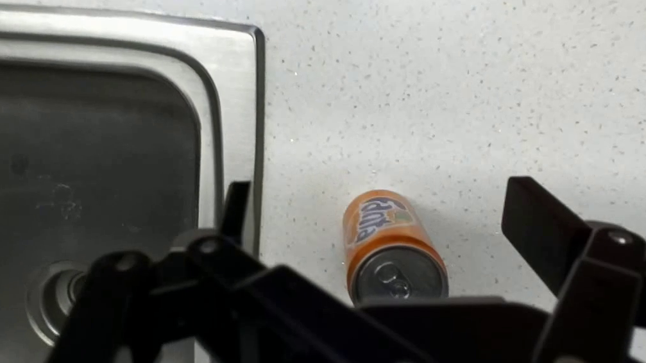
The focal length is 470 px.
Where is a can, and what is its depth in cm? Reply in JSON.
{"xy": [396, 266], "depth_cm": 25.8}
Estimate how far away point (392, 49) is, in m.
0.337
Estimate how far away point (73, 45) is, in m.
0.356
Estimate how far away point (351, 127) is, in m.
0.350
